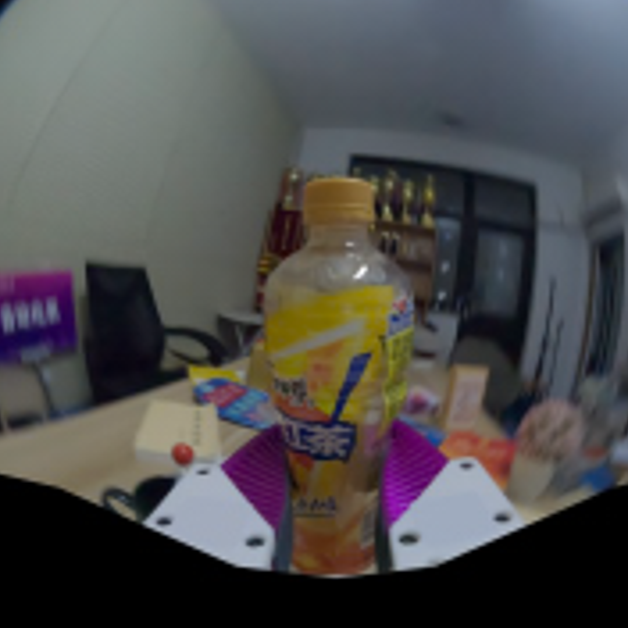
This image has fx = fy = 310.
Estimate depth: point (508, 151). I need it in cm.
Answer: Depth: 282.5 cm.
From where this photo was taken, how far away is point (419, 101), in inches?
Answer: That's 96.1 in.
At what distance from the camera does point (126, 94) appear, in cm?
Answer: Approximately 117.7 cm.
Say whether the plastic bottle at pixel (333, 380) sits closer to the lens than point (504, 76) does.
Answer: Yes.
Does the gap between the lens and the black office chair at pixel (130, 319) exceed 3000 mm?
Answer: No.
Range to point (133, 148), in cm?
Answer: It's roughly 142.6 cm from the lens.
